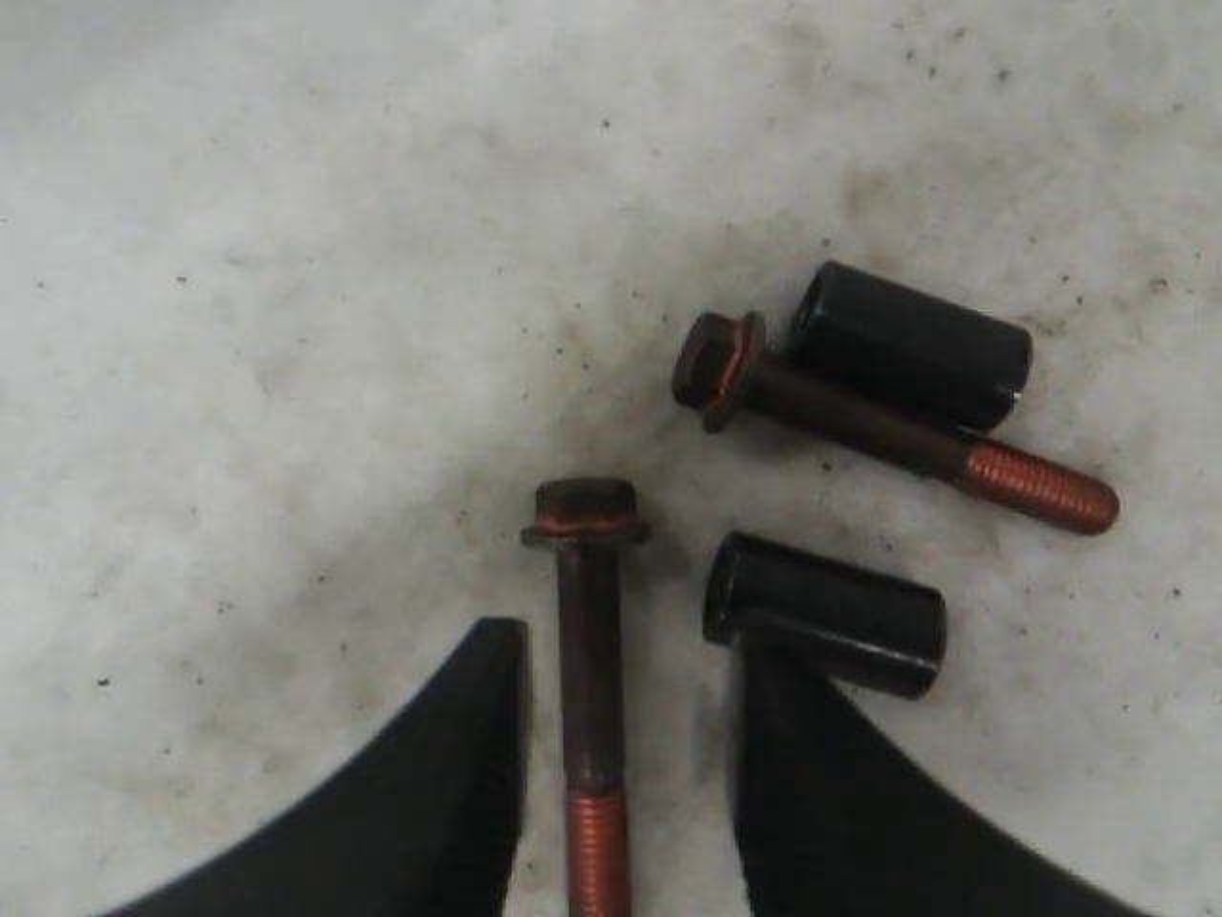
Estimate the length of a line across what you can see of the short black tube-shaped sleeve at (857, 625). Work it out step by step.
Physical size ≈ 3.6 cm
Edges: (707, 582), (944, 651)
Apparent size = √((944 - 707)² + (651 - 582)²) = 247 px
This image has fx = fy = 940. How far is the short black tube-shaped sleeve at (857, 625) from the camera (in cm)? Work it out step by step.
Depth = focal length · physical size / apparent size = 940 · 3.6 / 247 = 13.7 cm
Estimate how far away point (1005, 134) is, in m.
0.163
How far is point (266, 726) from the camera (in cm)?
15.0
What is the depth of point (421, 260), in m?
0.156
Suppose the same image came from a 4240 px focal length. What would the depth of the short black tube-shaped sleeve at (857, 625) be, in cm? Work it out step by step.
Depth = focal length · physical size / apparent size = 4240 · 3.6 / 247 = 61.8 cm
